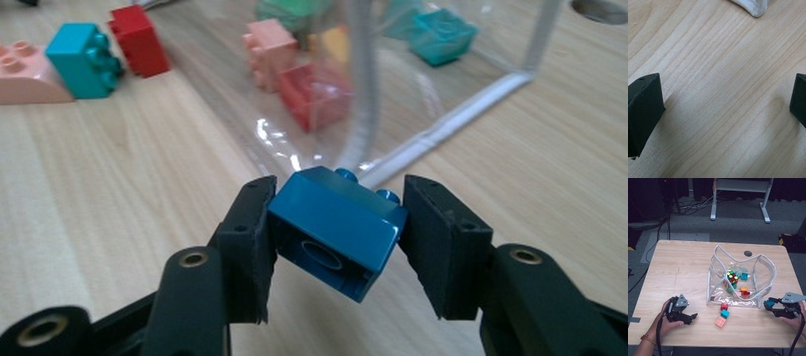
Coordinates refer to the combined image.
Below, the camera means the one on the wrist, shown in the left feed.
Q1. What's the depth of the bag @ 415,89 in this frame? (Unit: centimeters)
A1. 21.5 centimeters.

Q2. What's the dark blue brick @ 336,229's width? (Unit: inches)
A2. 1.2 inches.

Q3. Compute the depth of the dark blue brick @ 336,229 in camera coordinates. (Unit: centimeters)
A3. 8.0 centimeters.

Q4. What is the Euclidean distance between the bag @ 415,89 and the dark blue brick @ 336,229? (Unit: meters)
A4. 0.165 meters.

